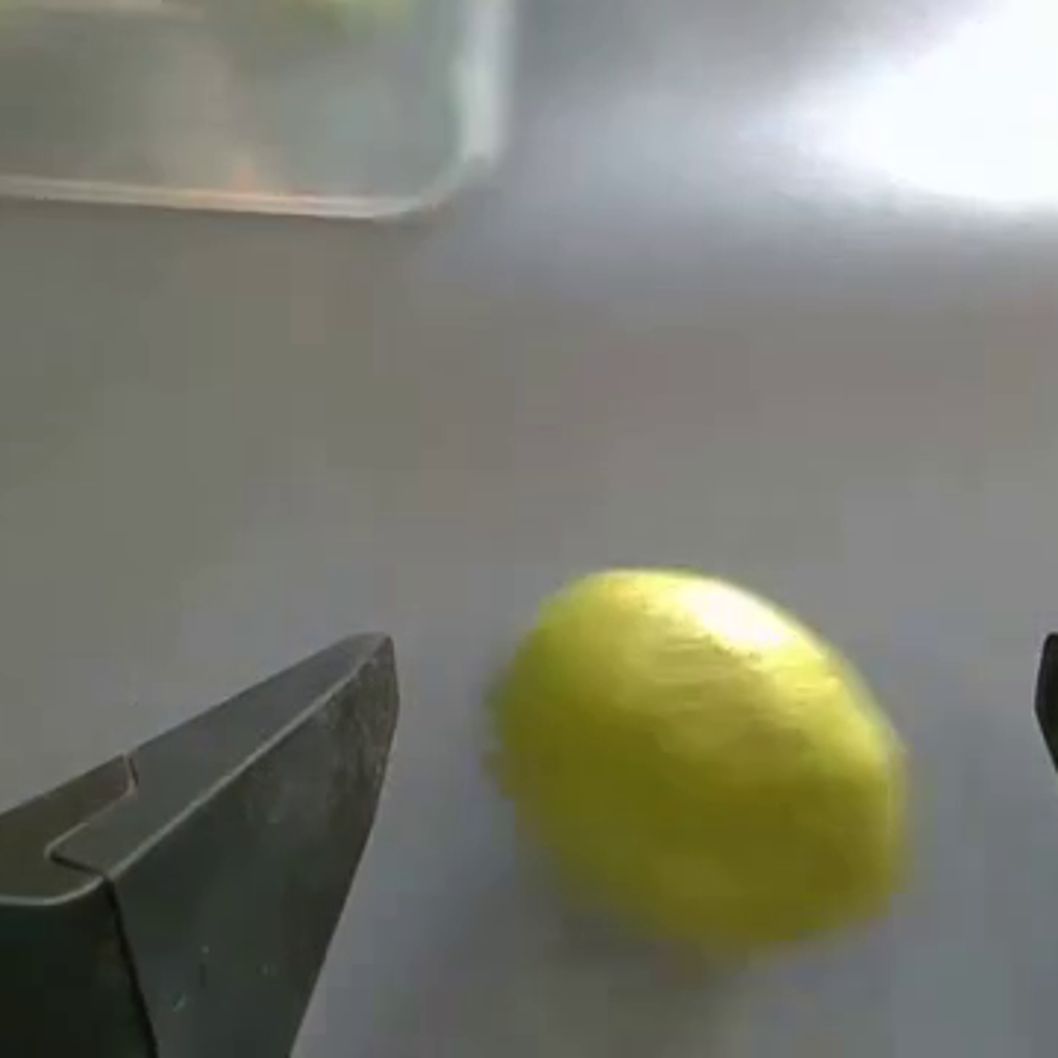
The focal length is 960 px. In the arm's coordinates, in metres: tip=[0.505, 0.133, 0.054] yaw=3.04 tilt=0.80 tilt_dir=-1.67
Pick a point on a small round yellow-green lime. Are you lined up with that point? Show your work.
Small round yellow-green lime: at (700, 756)
Where the gripper would land if lowered vertically: (736, 729)
Gap right in the image ≈ -0.005 m
Gap up in the image ≈ -0.003 m
Image right, in the arm's axes = (cos(yaw), sin(yaw)) = (cos(3.04), sin(3.04)) = (-0.995, 0.101)
Image up, in the arm's axes = (-sin(yaw), cos(yaw)) = (-0.101, -0.995)
Move = gap right × image right + gap up × image up = -0.005 × (-0.995, 0.101) + (-0.003) × (-0.101, -0.995) = (0.005, 0.002) m
New position = tip + move = (0.505, 0.133) + (0.005, 0.002) = (0.510, 0.135) m
Length of the move = √(0.005² + 0.002²) = 0.005 m
Lined up (within 0.02 m)? 0.005 < 0.02, so yes
